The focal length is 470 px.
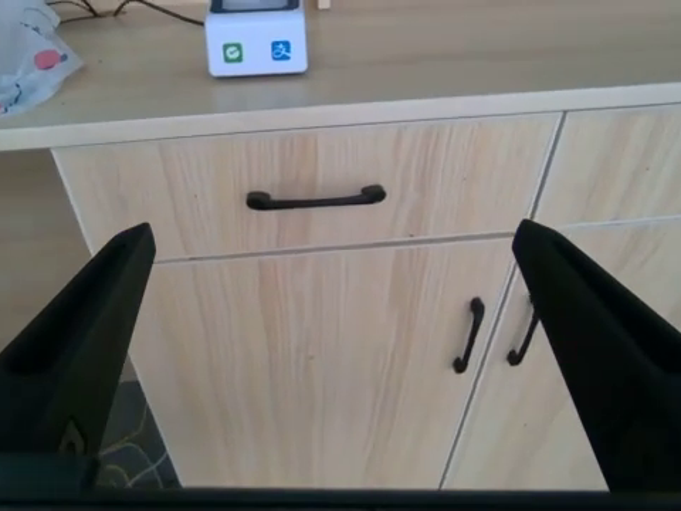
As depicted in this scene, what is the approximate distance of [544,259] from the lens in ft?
0.373

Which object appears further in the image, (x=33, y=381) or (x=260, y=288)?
(x=260, y=288)

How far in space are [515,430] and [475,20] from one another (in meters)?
0.691

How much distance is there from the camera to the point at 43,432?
0.206 feet

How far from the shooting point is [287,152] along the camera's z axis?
1.364ft

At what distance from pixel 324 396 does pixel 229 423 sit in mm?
147

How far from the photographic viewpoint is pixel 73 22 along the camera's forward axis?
62.3 cm

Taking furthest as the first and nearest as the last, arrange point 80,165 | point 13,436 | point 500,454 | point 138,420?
point 138,420, point 500,454, point 80,165, point 13,436

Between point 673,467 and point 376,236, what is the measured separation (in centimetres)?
43.4

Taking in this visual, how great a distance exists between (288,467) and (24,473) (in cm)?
83.9

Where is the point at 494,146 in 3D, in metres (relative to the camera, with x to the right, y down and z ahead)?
(0.147, -0.104, 0.462)

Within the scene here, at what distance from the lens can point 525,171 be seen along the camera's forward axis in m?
0.491

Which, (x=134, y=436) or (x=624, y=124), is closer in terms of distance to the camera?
(x=624, y=124)

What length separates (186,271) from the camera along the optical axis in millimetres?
480

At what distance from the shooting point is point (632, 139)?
0.496 metres

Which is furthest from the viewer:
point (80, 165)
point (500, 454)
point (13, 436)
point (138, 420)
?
point (138, 420)

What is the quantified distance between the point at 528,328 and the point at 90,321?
0.677m

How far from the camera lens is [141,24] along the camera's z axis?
61.5cm

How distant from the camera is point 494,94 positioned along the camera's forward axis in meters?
0.435

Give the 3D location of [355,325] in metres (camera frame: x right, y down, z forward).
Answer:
(0.018, 0.090, 0.597)

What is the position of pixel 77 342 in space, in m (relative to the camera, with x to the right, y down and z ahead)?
(-0.045, 0.015, 0.077)

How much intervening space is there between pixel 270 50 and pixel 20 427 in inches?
17.05
